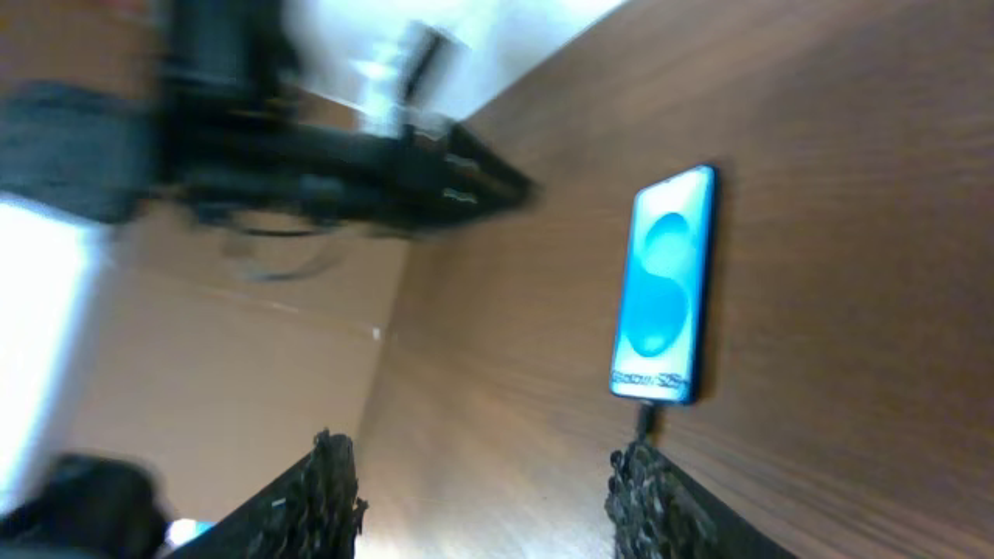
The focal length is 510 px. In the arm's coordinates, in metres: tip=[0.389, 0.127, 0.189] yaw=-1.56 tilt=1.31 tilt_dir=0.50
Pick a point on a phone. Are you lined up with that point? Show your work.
Phone: pixel (660, 317)
Spot straight below the gripper: (988, 539)
Gap right in the picture ≈ -0.113 m
Gap up in the picture ≈ 0.142 m
Picture right, in the arm's axes = (cos(yaw), sin(yaw)) = (cos(-1.56), sin(-1.56)) = (0.011, -1.000)
Picture up, in the arm's axes = (-sin(yaw), cos(yaw)) = (1.000, 0.011)
Move = gap right · picture right + gap up · picture up = -0.113 · (0.011, -1.000) + 0.142 · (1.000, 0.011) = (0.141, 0.115) m
Goal = tip + move = (0.389, 0.127) + (0.141, 0.115) = (0.530, 0.242) m
Distance to move = √(0.141² + 0.115²) = 0.182 m
Lined up (within 0.02 m)? 0.182 ≥ 0.02, so no
